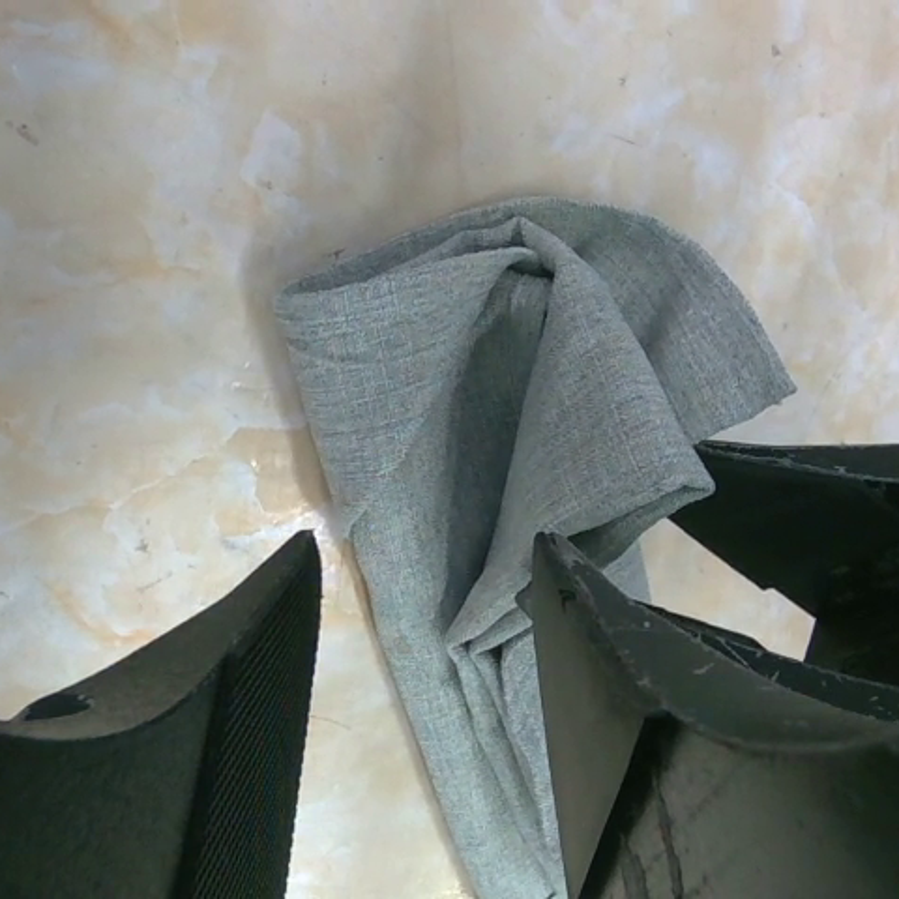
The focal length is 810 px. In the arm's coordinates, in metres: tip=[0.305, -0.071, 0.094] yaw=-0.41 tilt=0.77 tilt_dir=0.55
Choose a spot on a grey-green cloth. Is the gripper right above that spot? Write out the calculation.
Grey-green cloth: pixel (527, 351)
Going straight down, the gripper lands at: (283, 452)
Error right in the picture ~ 0.068 m
Error up in the picture ~ 0.025 m
Picture right, in the arm's axes = (cos(yaw), sin(yaw)) = (cos(-0.41), sin(-0.41)) = (0.917, -0.399)
Picture up, in the arm's axes = (-sin(yaw), cos(yaw)) = (0.399, 0.917)
Move = error right * picture right + error up * picture up = 0.068 * (0.917, -0.399) + 0.025 * (0.399, 0.917) = (0.072, -0.004) m
Goal = tip + move = (0.305, -0.071) + (0.072, -0.004) = (0.377, -0.075) m
Length of the move = sqrt(0.072**2 + (-0.004)**2) = 0.072 m
Lined up (within 0.02 m)? 0.072 >= 0.02, so no
